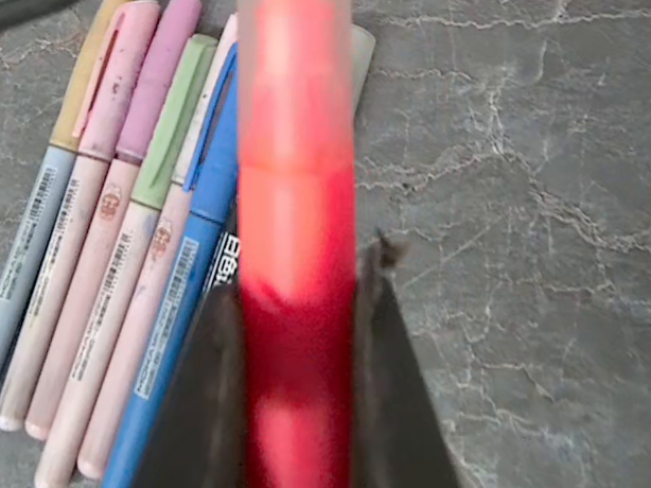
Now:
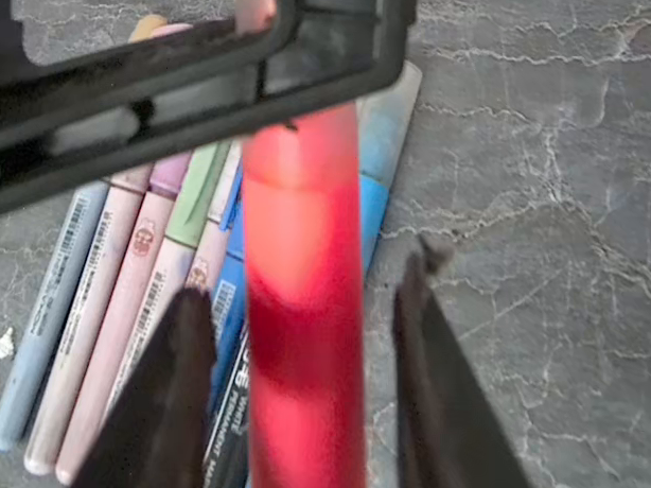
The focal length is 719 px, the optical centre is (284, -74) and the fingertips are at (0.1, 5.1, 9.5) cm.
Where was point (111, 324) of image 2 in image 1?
[79, 284]
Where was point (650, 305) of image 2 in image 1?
[582, 243]
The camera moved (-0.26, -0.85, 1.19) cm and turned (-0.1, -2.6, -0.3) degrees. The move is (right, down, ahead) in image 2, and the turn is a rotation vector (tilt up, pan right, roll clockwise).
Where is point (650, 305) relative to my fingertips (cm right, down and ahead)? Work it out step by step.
Match in image 1: (582, 243)
Lens distortion: small
Corrected for the turn = (582, 243) rotated by (0.1, 2.6, 0.3) degrees = (619, 250)
Parallax in y = 250 - 305 = -55 px
Pixels from centre = 250 - (-74) = 324 px
Depth = (focal length * move down - pixels from centre * move ahead) / parallax = (719 * (-0.85) - 324 * 1.19) / (-55) = (-611.15 - 385.56) / (-55) = -996.71 / (-55) = 18.1 cm
Right of the camera ~ 9.2 cm
Down from the camera ~ 8.9 cm
Offset = (right, down, depth) - fingertips = (9.2, 8.9, 18.1) - (0.1, 5.1, 9.5) = (9.1, 3.8, 8.6) cm
Would the fingertips close on that exact spot? no
